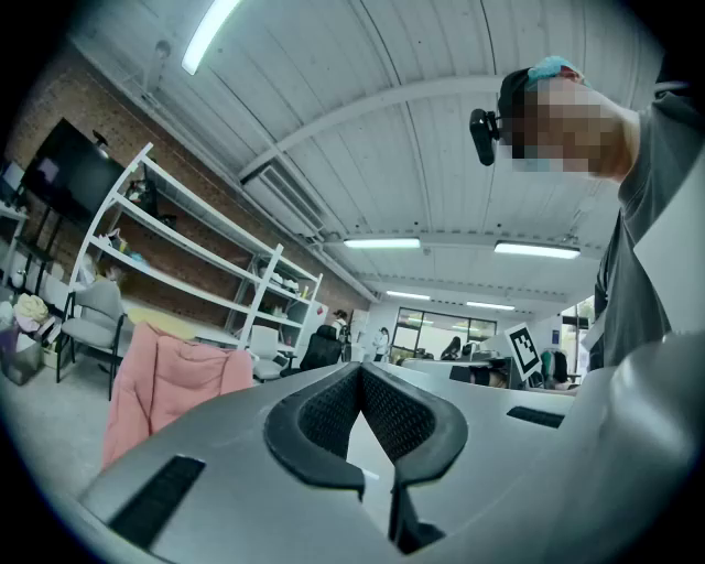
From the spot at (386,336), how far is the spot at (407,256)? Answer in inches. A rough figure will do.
About 110 inches

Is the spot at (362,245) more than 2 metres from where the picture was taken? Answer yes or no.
Yes

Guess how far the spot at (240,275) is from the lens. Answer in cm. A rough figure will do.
About 221 centimetres

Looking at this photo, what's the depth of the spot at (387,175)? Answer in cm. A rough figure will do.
About 170 centimetres

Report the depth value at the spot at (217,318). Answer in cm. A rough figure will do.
About 197 centimetres

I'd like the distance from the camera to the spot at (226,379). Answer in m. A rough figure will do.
About 0.67 metres

